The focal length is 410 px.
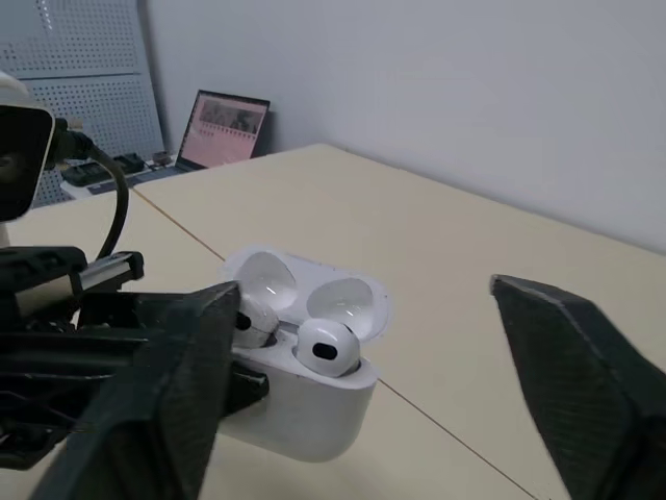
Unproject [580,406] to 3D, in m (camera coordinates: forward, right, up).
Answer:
(0.068, 0.042, -0.026)

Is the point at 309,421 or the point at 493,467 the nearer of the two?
the point at 309,421

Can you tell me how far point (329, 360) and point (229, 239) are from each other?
0.445 meters

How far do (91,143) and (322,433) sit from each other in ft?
0.478

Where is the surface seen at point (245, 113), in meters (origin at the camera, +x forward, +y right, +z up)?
(1.073, -0.243, 0.377)

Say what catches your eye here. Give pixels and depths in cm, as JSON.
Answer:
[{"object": "lid", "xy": [312, 291], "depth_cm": 11.5}]

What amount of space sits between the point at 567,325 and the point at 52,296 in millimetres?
138

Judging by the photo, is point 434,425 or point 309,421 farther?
point 434,425

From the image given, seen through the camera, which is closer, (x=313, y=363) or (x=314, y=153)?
(x=313, y=363)

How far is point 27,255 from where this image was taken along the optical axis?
123 millimetres

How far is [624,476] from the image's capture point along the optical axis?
6.1 centimetres

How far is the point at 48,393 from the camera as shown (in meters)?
0.098

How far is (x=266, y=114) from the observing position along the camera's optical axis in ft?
3.418

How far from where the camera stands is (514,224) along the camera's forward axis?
0.578m

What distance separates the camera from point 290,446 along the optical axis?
4.30 inches

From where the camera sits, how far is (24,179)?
5.28 inches

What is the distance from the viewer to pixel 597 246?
525mm
